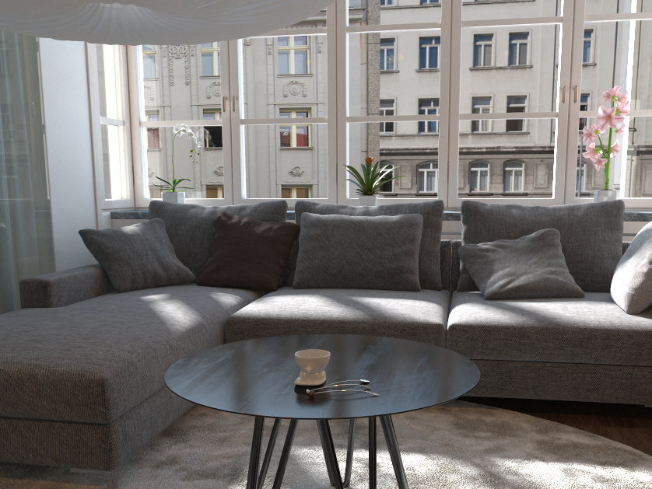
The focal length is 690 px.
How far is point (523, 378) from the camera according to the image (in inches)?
108

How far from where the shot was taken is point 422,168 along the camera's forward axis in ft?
194

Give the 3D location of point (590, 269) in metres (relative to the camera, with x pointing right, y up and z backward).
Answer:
(1.32, -0.12, -3.40)

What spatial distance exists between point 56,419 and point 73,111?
236 cm

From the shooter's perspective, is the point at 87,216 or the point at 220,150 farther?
the point at 220,150

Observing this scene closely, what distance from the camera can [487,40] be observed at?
5616cm

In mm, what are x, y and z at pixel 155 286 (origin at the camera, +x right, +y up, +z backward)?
(-892, -221, -3604)

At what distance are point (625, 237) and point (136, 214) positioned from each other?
113 inches

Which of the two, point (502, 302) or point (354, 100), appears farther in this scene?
point (354, 100)

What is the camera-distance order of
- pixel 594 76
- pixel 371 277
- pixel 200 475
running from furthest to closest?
1. pixel 594 76
2. pixel 371 277
3. pixel 200 475

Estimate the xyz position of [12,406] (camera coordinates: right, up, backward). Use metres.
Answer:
(-0.96, -0.50, -2.09)

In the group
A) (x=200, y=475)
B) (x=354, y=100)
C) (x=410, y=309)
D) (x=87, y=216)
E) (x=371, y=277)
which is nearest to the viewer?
(x=200, y=475)

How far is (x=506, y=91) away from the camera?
183 ft

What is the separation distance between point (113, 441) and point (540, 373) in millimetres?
1653

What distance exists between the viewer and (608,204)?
3.53m

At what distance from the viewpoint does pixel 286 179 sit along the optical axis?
61985mm

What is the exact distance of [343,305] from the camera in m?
3.06

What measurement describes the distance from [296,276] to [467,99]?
56.2 metres

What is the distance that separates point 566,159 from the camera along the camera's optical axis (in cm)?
410

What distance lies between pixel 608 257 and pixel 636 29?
2060 inches

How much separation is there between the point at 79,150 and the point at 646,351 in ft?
10.3

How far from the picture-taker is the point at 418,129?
58.9 meters
